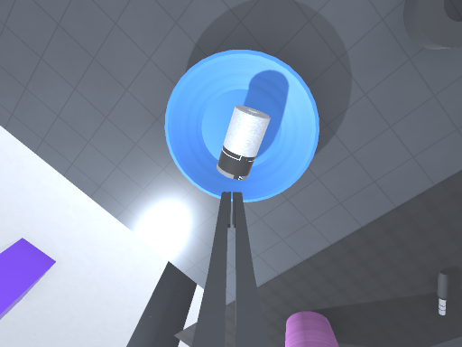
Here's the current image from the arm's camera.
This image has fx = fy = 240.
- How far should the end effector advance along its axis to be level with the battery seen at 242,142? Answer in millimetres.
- Roughly 63 millimetres.
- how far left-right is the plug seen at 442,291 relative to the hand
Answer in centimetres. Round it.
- Approximately 25 centimetres to the right.
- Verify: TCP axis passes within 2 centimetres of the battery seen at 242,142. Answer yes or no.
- yes
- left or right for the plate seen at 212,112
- Confirmed: left.
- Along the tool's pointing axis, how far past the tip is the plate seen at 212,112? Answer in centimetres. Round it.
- About 10 centimetres.
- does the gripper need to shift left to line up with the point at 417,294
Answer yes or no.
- no
